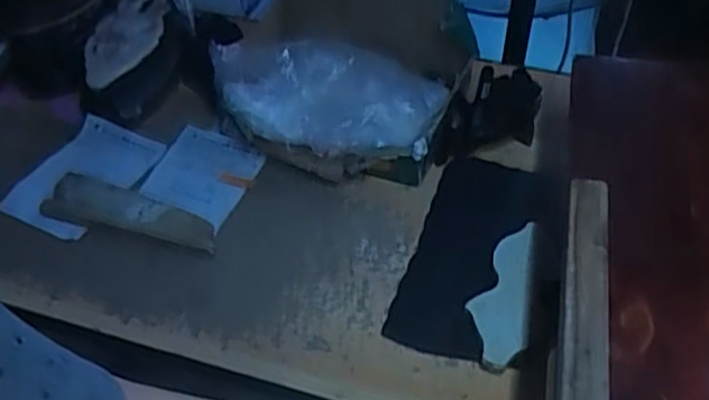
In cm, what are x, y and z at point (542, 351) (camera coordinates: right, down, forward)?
(19.6, 15.7, 74.8)

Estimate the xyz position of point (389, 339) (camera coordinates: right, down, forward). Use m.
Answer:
(0.038, 0.151, 0.776)

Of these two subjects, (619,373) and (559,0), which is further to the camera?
(559,0)

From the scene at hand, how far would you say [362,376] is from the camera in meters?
0.745

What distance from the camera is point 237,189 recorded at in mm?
928

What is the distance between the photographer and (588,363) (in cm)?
54.4

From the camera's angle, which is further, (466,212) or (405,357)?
(466,212)

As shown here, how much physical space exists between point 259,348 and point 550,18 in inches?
30.92

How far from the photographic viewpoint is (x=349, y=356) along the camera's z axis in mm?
765

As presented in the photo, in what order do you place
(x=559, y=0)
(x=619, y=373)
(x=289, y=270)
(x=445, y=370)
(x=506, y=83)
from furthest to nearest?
1. (x=559, y=0)
2. (x=506, y=83)
3. (x=289, y=270)
4. (x=445, y=370)
5. (x=619, y=373)

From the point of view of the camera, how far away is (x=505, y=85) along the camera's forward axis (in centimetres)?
97.6

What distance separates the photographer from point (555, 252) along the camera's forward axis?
0.834 meters

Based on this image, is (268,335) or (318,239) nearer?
(268,335)

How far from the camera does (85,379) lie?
324 mm

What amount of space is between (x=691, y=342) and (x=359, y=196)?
0.436m

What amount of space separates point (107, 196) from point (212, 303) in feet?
0.670

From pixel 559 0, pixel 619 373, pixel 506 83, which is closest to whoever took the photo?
pixel 619 373

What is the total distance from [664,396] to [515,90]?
0.514m

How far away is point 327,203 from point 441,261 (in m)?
0.160

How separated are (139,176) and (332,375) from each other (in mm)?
387

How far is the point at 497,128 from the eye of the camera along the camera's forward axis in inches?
37.69

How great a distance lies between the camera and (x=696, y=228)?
27.44 inches

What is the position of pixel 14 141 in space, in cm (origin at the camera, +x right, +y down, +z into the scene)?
(-48.7, -8.4, 102.8)
